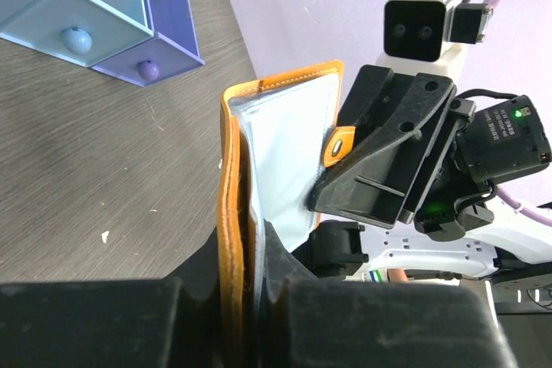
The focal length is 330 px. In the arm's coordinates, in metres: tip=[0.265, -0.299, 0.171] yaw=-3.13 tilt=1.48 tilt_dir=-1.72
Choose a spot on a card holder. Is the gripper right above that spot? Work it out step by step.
Card holder: pixel (279, 107)
Where the gripper would land: (31, 269)
Offset right in the picture ≈ -0.034 m, after correcting for the viewing angle (in raw pixels, the point is right of the landing spot)
Offset up in the picture ≈ 0.028 m
Picture right, in the arm's axes = (cos(yaw), sin(yaw)) = (cos(-3.13), sin(-3.13)) = (-1.000, -0.012)
Picture up, in the arm's axes = (-sin(yaw), cos(yaw)) = (0.012, -1.000)
Move = offset right × picture right + offset up × picture up = -0.034 × (-1.000, -0.012) + 0.028 × (0.012, -1.000) = (0.034, -0.028) m
Target = tip + move = (0.265, -0.299) + (0.034, -0.028) = (0.299, -0.327) m
Distance to move = √(0.034² + (-0.028)²) = 0.044 m
Lined up (within 0.02 m)? 0.044 ≥ 0.02, so no
